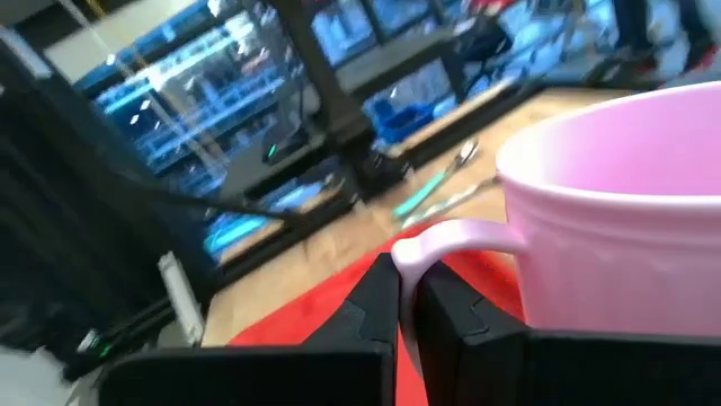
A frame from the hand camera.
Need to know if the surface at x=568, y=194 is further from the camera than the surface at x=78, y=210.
No
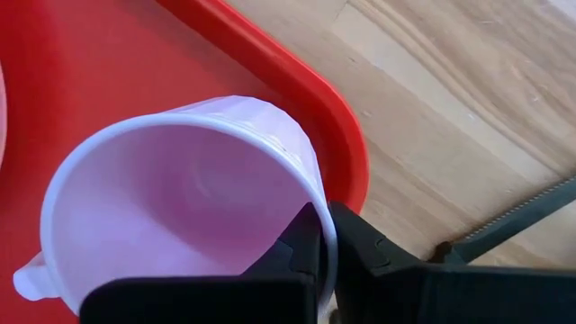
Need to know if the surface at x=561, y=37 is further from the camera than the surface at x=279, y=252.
Yes
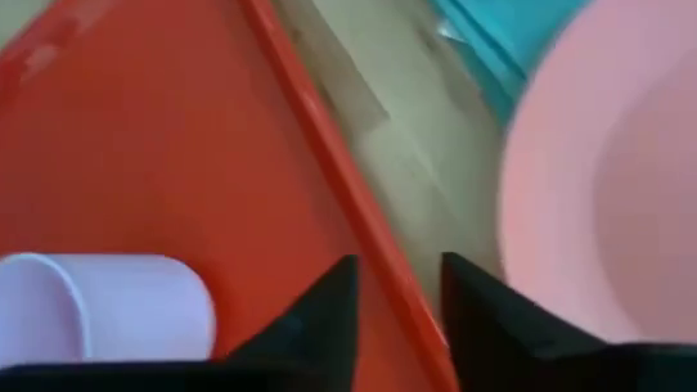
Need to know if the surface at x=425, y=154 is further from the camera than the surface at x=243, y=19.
No
